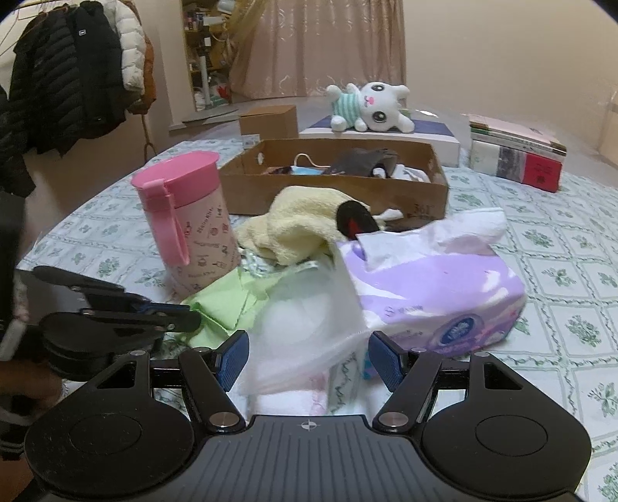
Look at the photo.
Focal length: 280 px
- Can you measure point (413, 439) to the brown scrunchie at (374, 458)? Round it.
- I can't find the brown scrunchie in this picture.
- Compute the depth of point (233, 222) in camera coordinates. Round it.
- 41 cm.
- How far does point (494, 180) sit from the white plush cat at (371, 106)? Round it.
- 30 cm.
- Where in the image do you see a cardboard box, and how far from the camera (in centimetres)?
- (425, 193), 32 cm
